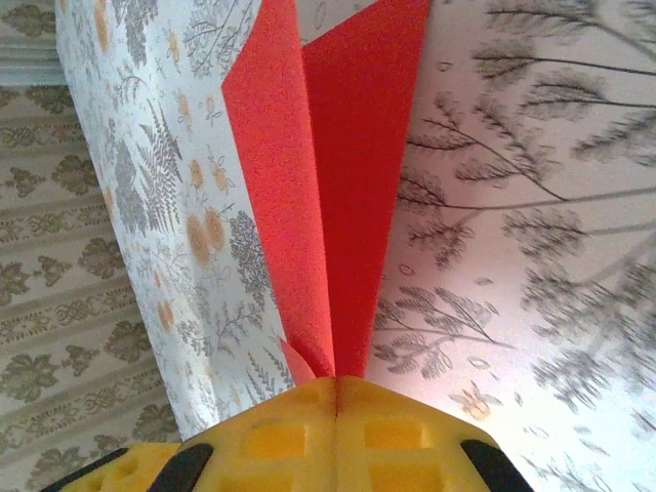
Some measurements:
the surface at (130, 454) distance from viewpoint:
162 millimeters
estimated depth of the surface at (500, 396):
120 millimeters
the surface at (63, 357)–the surface at (405, 175) distance:
656 millimeters
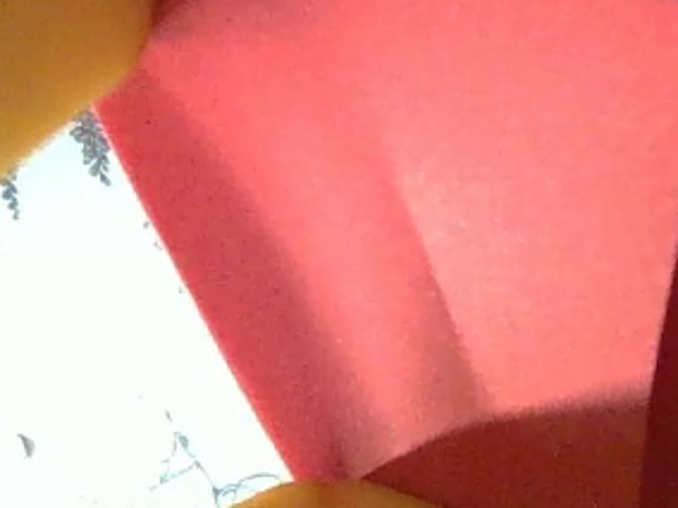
the surface at (134, 463) distance from viewpoint:
117 millimeters
estimated depth of the surface at (227, 144):
84 millimeters
the surface at (619, 199)–the surface at (609, 158) distance:
3 millimeters
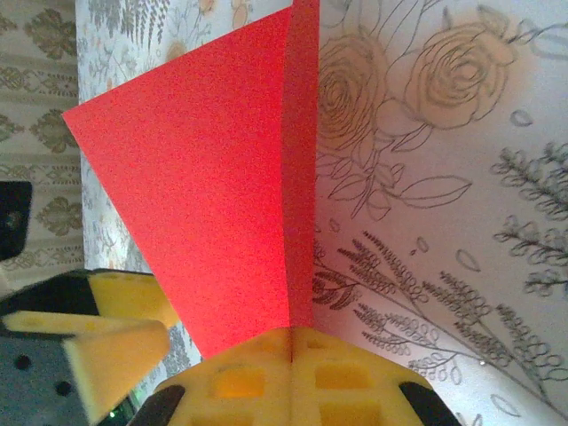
the surface at (503, 208) distance from viewpoint:
84 millimeters
estimated depth of the surface at (536, 185):
78 millimeters
the surface at (70, 54)–the surface at (467, 189) distance:
628 millimeters
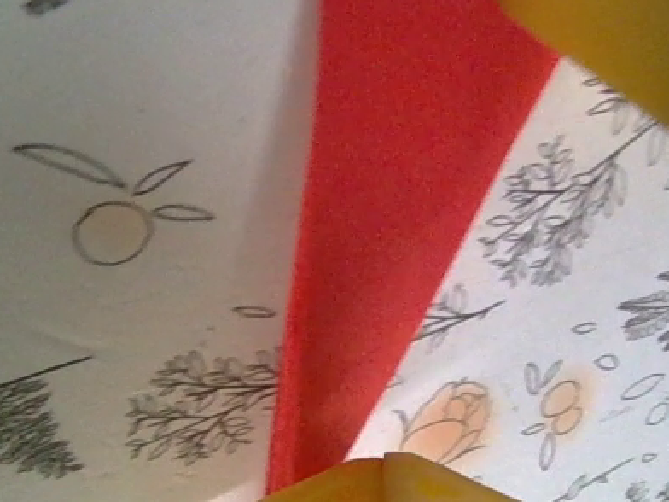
the surface at (239, 383) distance from viewpoint:
94 millimeters
estimated depth of the surface at (168, 490):
95 millimeters
the surface at (147, 292)–the surface at (570, 234) distance:
69 millimeters
